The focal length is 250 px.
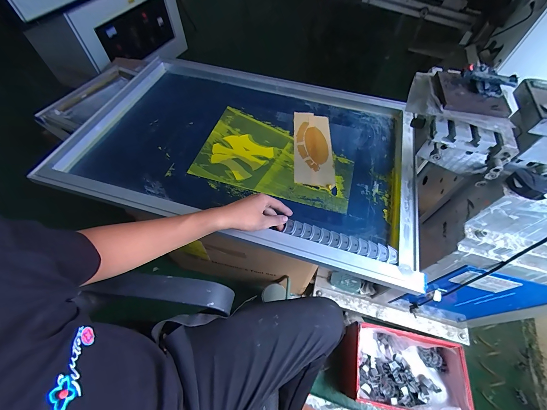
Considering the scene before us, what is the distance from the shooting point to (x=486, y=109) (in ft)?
1.312

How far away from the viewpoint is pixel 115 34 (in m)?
1.636

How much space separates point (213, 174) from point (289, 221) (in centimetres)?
23.7

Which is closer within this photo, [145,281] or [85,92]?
[145,281]

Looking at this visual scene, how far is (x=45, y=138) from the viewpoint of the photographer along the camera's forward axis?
1.221 m

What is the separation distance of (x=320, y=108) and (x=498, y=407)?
1255mm

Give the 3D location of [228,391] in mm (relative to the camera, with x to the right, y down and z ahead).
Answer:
(-83, 341, 452)

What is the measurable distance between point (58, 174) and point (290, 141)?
0.579m

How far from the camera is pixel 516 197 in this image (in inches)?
17.40

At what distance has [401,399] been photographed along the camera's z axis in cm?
85.9

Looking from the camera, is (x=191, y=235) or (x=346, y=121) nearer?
(x=191, y=235)

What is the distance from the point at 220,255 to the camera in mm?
846

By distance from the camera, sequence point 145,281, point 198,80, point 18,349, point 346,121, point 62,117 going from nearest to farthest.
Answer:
1. point 18,349
2. point 145,281
3. point 346,121
4. point 198,80
5. point 62,117

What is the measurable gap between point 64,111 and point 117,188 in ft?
3.411

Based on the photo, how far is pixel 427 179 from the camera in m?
0.781

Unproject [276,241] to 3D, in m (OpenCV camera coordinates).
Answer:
(0.006, 0.075, 0.504)

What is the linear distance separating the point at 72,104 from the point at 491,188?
170.9 cm

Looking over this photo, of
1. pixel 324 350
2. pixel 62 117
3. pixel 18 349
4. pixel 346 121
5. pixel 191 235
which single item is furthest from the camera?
pixel 62 117

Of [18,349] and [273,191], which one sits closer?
[18,349]

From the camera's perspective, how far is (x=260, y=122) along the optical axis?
73.1 cm

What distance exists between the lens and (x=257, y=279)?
991 mm

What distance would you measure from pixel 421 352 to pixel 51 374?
3.777 ft

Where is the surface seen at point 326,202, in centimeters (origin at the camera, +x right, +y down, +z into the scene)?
(12.5, -0.6, 58.4)
